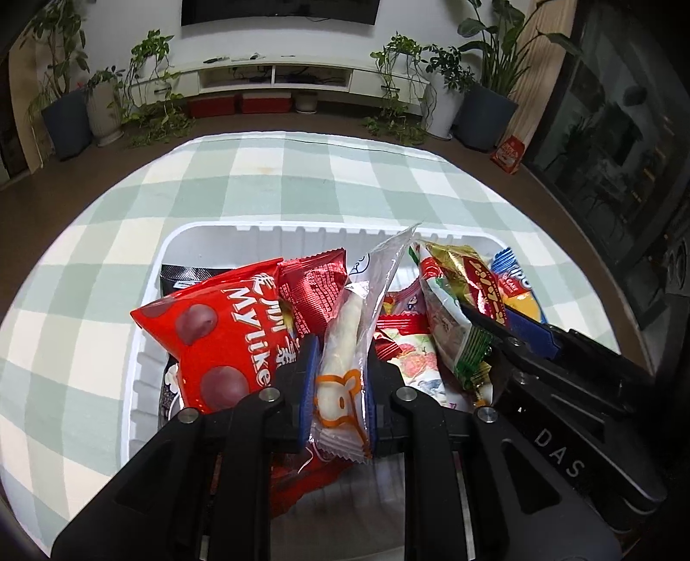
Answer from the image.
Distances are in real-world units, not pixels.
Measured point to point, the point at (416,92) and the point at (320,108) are 74.7 cm apart.
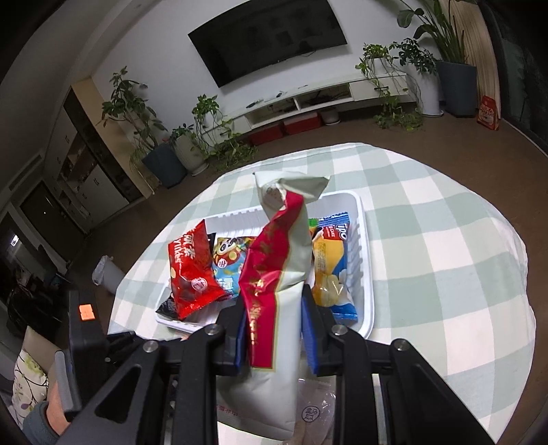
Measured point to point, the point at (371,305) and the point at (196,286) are 18.3 cm apart.
